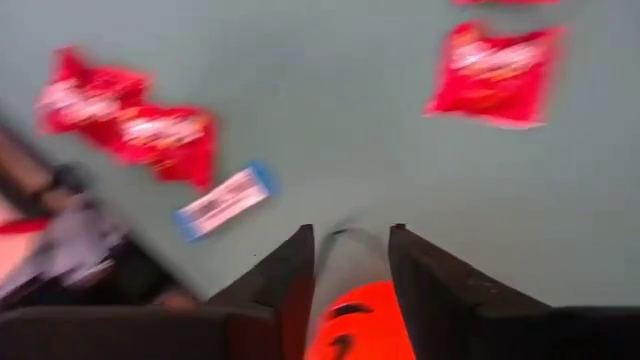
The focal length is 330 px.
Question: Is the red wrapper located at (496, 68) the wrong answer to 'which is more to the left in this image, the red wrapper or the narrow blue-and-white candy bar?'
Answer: yes

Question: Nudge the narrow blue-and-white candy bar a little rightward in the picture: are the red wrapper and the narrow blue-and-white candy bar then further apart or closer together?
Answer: closer together

